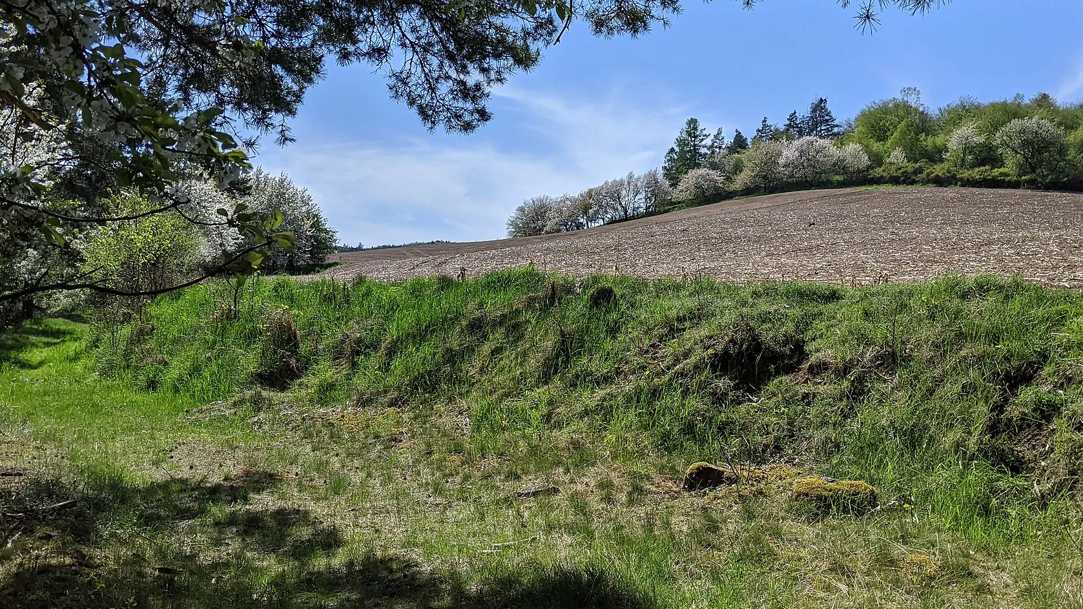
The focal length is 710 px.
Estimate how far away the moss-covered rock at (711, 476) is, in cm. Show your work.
Edge pixels: (683, 481), (733, 476)
Real size ≈ 41.9 cm
Size in the image = √((733 - 683)² + (481 - 476)²) = 50 px
Depth = focal length · real size / size in the image = 710 · 41.9 / 50 = 595.0 cm
